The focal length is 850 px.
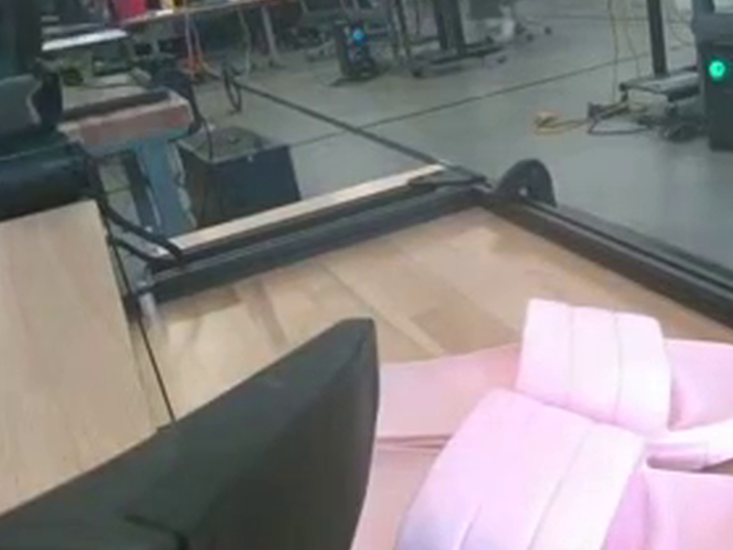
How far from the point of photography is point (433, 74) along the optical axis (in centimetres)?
529.4

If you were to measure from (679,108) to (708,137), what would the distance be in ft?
1.581

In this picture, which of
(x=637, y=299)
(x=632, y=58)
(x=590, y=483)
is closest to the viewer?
(x=590, y=483)

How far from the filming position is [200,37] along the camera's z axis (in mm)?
5006

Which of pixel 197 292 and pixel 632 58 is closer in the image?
pixel 197 292

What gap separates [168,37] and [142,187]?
295.3 cm

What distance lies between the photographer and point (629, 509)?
32.7cm

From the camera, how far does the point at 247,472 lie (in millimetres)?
71

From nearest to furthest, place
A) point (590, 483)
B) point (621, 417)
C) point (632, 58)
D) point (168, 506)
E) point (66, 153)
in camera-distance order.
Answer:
point (168, 506) < point (590, 483) < point (621, 417) < point (66, 153) < point (632, 58)

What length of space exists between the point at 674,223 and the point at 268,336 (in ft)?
8.852

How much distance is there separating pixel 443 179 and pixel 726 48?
3.095 metres

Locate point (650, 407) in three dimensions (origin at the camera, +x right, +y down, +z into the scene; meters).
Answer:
(0.129, 0.061, 0.374)

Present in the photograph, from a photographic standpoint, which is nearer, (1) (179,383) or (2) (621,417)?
(2) (621,417)

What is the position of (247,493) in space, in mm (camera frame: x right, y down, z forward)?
(-9, 17, 70)

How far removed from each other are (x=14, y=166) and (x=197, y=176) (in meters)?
1.987

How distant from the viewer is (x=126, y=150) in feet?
7.197

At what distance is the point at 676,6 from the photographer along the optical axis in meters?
4.488

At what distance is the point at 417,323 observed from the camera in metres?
0.609

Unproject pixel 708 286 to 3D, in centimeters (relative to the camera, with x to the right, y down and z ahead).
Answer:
(22.3, 0.8, 52.9)

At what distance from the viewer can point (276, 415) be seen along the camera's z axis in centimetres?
8.0

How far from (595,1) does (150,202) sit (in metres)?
3.454

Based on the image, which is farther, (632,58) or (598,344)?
(632,58)

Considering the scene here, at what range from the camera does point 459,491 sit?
31.7 cm
